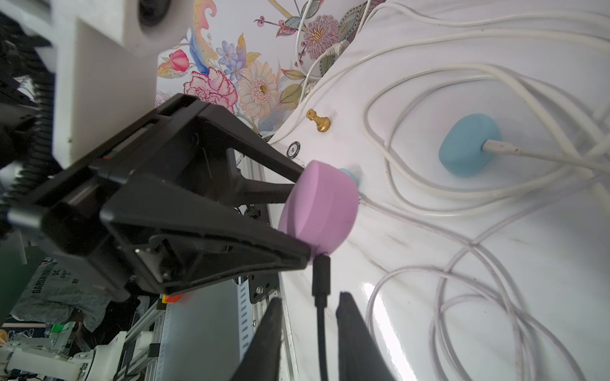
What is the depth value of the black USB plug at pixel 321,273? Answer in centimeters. 10 cm.
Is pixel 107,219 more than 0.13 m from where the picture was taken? No.
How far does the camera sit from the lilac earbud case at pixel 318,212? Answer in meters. 0.09 m.
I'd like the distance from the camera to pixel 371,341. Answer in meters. 0.07 m.
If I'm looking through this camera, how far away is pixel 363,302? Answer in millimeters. 267 mm.
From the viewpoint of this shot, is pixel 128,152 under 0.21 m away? Yes.
